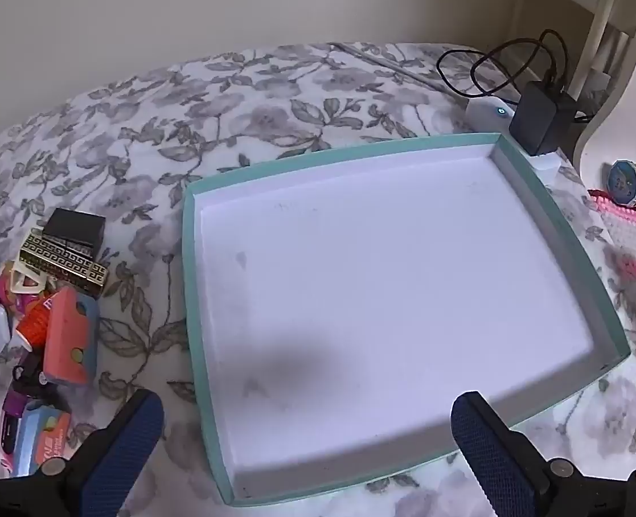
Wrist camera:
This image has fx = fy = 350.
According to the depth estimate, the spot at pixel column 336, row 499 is 16.7 cm from the camera.
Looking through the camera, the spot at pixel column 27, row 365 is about 18.2 cm away.
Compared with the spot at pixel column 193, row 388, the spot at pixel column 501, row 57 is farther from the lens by 28.4 cm.
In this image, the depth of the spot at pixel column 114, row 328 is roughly 22.9 cm.
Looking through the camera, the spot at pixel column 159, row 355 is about 21.8 cm away.
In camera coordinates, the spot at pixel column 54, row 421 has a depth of 17.0 cm.
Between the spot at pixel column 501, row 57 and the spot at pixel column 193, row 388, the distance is 67.2 cm.
